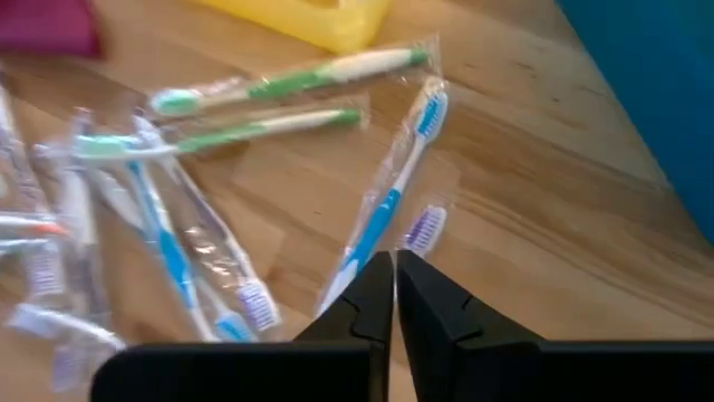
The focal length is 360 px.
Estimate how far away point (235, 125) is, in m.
0.238
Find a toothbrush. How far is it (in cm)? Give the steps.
Pixel: (174, 102)
Edges: (151, 107), (430, 54)
Size in pixels = sqrt((430 - 151)**2 + (107 - 54)**2) = 284 px
Real size ~ 18.8 cm
Depth = focal length * real size / size in pixels = 360 * 18.8 / 284 = 23.8 cm
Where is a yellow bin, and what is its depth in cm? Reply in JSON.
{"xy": [336, 24], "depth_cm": 22.4}
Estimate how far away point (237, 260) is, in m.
0.232
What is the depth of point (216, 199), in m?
0.241
